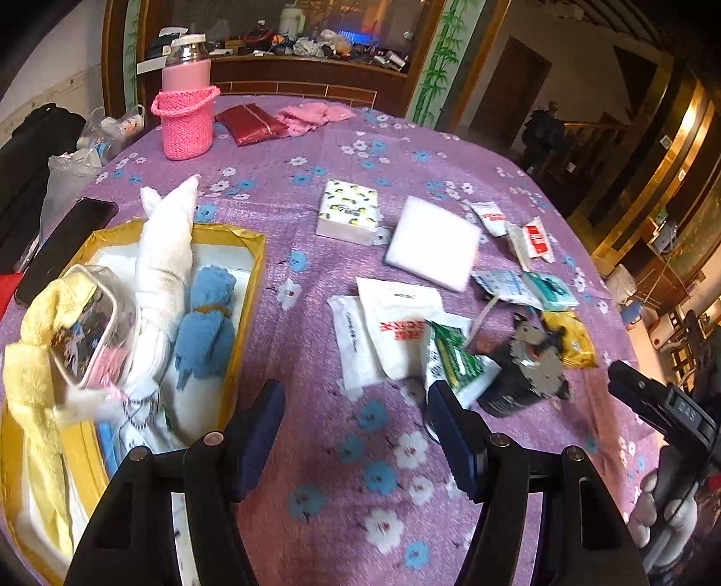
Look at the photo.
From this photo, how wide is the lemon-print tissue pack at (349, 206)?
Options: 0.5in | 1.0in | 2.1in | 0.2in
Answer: 2.1in
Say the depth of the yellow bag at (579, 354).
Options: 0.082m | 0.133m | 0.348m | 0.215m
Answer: 0.215m
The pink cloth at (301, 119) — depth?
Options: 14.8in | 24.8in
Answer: 14.8in
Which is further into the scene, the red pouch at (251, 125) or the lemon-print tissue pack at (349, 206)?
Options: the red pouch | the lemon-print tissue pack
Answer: the red pouch
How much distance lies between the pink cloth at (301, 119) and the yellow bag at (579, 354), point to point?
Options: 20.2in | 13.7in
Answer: 20.2in
